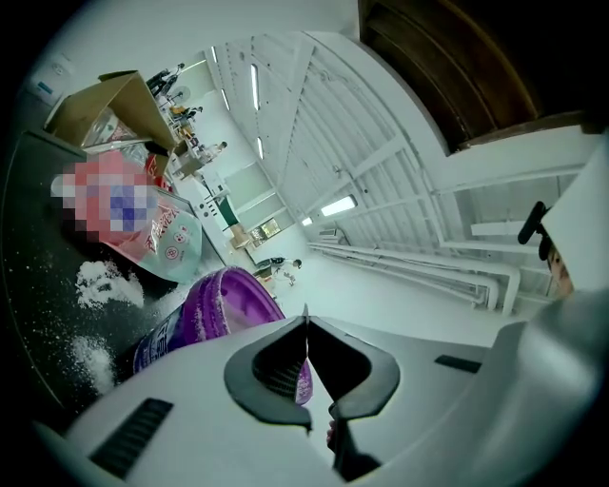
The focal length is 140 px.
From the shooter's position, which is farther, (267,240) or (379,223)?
(267,240)

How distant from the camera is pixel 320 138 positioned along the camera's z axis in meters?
2.109

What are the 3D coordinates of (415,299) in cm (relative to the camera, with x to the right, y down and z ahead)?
(138.3, 64.3, 144.1)

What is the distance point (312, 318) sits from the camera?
0.099 metres

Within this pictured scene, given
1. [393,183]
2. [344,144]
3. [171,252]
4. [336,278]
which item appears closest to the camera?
[171,252]

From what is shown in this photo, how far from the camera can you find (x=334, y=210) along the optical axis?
2.492 m

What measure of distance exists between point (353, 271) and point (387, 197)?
1689mm

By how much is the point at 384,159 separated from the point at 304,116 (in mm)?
1681

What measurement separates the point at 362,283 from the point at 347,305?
20.39 inches

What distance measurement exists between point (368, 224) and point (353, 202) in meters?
0.741

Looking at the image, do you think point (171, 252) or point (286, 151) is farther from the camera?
point (286, 151)

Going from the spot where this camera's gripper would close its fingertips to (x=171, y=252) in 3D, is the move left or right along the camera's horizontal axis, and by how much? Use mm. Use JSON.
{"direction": "left", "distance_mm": 241}

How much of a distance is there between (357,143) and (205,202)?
9.316 feet

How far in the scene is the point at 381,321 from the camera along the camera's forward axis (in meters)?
1.504

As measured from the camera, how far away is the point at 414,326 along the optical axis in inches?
45.65

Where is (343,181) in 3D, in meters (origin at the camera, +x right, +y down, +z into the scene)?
(0.608, -0.996, 2.012)

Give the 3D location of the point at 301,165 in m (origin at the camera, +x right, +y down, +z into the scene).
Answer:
(-0.040, -2.070, 3.369)

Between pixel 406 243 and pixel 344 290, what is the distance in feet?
4.306

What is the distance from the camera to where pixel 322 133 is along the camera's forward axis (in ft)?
6.579

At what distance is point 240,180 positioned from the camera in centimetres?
468.5

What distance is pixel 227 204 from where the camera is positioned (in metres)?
4.950

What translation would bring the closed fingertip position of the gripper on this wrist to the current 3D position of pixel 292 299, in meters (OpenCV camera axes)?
(-0.249, 1.190, 3.173)

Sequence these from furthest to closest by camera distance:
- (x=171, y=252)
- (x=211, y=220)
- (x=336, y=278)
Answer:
(x=336, y=278), (x=211, y=220), (x=171, y=252)

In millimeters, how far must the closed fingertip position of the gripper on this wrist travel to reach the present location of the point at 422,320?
1784

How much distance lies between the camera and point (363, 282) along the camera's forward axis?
94.80 inches

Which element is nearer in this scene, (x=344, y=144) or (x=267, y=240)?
(x=344, y=144)

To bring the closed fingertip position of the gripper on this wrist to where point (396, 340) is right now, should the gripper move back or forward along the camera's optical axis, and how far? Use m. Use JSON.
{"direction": "back", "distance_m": 0.050}
